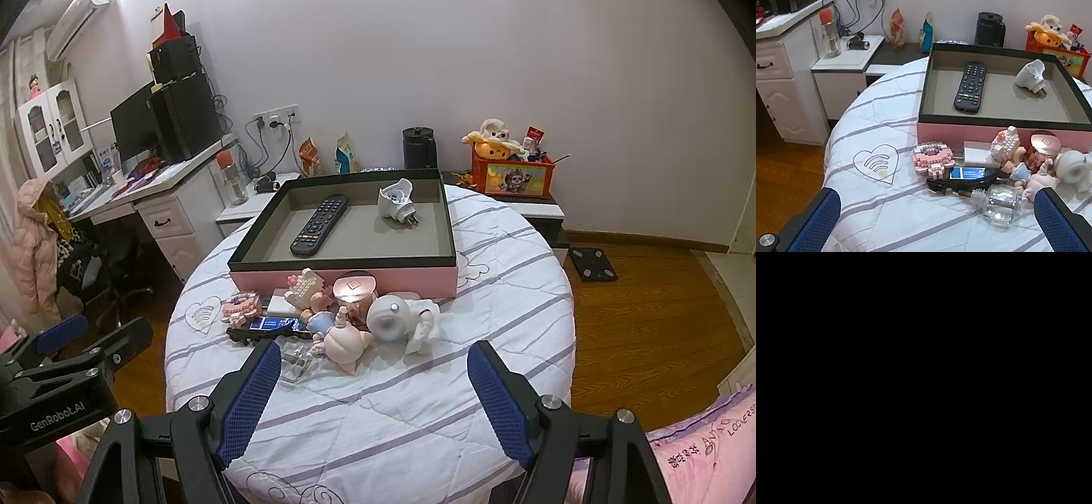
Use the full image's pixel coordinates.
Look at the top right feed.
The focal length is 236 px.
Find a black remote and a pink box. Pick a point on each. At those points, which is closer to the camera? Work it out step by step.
Black remote: at (971, 87), depth ≈ 41.9 cm
Pink box: at (954, 132), depth ≈ 31.7 cm
Compare the depths: 31.7 < 41.9
Closer: pink box
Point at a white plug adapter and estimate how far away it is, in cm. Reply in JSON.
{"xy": [1031, 74], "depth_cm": 41.2}
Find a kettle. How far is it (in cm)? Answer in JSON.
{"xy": [990, 30], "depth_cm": 109.3}
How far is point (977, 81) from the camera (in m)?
0.44
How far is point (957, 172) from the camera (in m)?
0.29
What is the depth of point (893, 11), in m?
1.22
